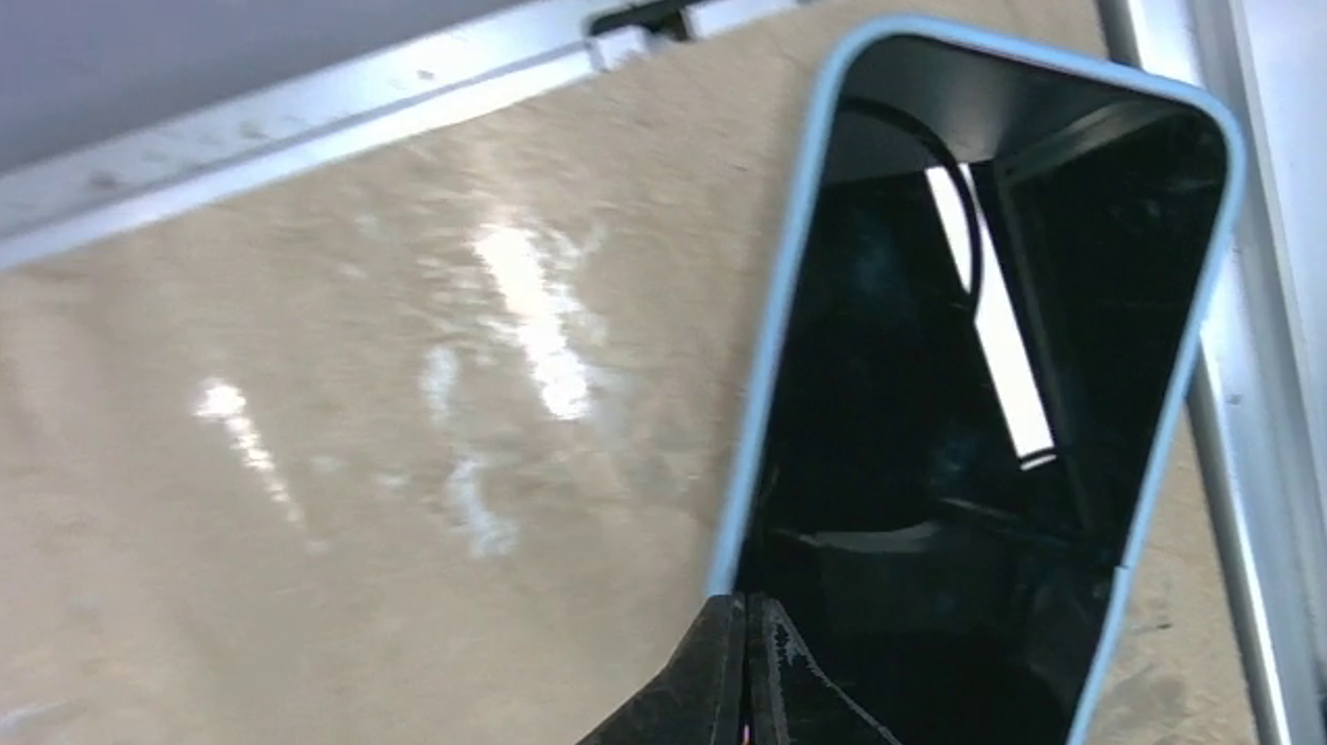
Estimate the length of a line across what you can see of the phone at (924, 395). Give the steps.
Real span: about 7.5 cm
Opposite edges: (759, 354), (1165, 457)
Span in the image = sqrt((1165 - 759)^2 + (457 - 354)^2) = 419 px
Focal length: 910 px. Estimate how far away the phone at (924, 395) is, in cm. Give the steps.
Distance from the camera = focal length * real span / span in the image = 910 * 7.5 / 419 = 16.3 cm
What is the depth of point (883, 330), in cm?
15.3
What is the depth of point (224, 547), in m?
0.162
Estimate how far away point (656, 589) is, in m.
0.172
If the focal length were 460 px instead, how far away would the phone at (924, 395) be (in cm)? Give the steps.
Distance from the camera = focal length * real span / span in the image = 460 * 7.5 / 419 = 8.2 cm
